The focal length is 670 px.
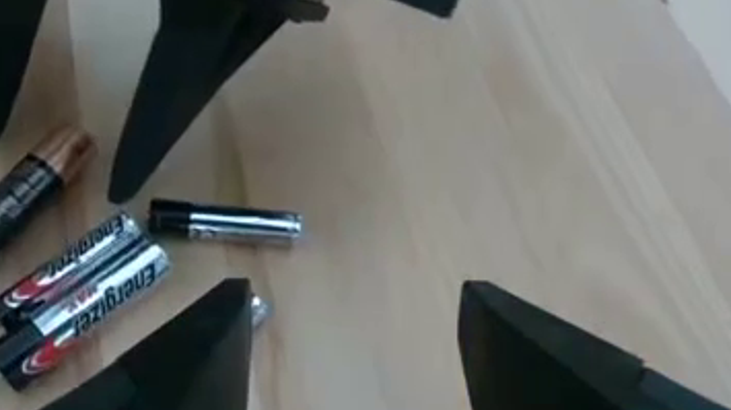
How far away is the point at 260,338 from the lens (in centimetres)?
17.9

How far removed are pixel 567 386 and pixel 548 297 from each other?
135 millimetres

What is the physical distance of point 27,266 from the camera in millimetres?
173

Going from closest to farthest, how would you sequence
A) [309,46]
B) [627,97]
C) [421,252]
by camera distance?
[421,252] < [309,46] < [627,97]

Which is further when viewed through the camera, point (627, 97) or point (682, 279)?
point (627, 97)

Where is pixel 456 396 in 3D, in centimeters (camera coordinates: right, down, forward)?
(2.4, 5.1, 18.4)

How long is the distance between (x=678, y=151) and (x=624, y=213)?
39 mm

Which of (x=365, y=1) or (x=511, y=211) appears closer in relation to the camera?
(x=511, y=211)

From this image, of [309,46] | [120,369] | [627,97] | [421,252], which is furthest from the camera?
[627,97]

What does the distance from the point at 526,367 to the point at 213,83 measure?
0.113m

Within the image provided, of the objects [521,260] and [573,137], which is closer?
[521,260]

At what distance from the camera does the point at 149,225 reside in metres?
0.184

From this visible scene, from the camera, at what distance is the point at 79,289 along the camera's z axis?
166 mm

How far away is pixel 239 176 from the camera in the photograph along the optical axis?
0.202 m

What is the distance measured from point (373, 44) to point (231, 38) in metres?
0.090

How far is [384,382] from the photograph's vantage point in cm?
18.1

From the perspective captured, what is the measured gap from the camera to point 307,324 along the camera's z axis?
7.26 inches

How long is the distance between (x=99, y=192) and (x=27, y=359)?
0.175ft

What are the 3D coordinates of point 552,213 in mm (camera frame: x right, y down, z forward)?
(59, 2, 221)

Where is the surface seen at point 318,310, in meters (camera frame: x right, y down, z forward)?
(-0.014, 0.029, 0.187)

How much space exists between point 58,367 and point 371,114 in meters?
0.124

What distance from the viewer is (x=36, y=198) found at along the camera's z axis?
0.175 metres

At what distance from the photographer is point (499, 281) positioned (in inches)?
8.06
